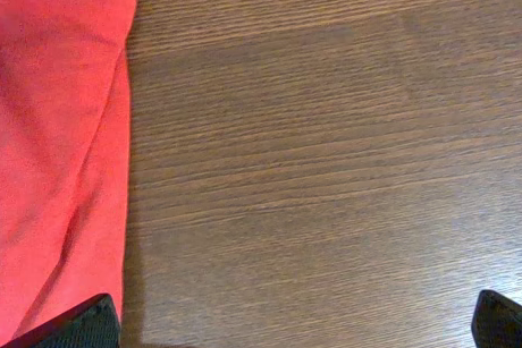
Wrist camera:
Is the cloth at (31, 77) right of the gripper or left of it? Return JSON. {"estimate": "left"}
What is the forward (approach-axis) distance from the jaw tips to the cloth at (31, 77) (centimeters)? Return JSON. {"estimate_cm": 13.1}
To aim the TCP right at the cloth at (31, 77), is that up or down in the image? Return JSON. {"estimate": "up"}
